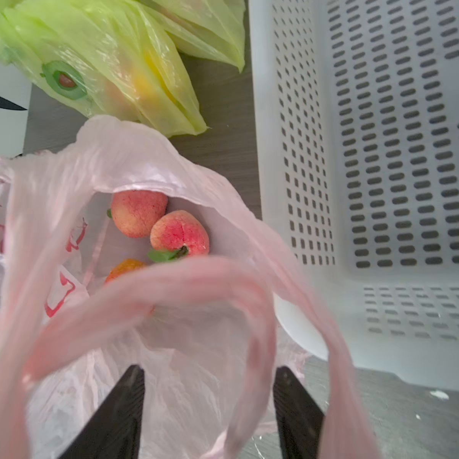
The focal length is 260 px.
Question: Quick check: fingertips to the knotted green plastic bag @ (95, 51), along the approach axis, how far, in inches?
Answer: 8.7 inches

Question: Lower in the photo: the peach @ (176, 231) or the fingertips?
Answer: the fingertips

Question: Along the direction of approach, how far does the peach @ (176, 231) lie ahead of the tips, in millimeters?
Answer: 167 millimeters

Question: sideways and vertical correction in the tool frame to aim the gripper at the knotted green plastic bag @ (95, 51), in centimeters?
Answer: 11.5 centimeters left and 12.1 centimeters up

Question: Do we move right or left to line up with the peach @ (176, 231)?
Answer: left

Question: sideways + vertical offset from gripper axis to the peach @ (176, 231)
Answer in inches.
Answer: 1.6 inches left and 1.1 inches down

